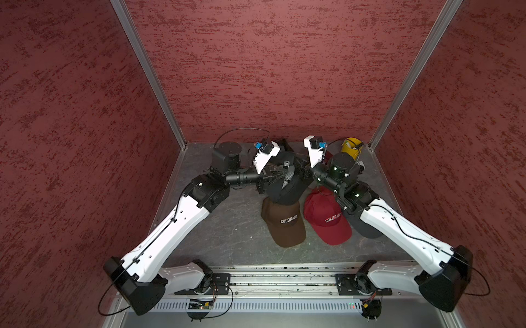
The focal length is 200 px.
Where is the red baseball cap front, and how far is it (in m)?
(325, 214), 0.854 m
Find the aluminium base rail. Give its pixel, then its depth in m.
(245, 280), 0.775 m
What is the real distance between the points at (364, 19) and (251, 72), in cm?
49.1
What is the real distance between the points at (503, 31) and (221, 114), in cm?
108.5
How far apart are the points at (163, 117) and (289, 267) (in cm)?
97.3
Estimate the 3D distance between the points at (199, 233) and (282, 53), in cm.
86.5
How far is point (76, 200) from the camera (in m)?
0.577
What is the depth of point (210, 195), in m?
0.455
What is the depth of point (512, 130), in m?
0.550
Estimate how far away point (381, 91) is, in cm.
99.8
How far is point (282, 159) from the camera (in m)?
0.676
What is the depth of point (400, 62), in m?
0.886
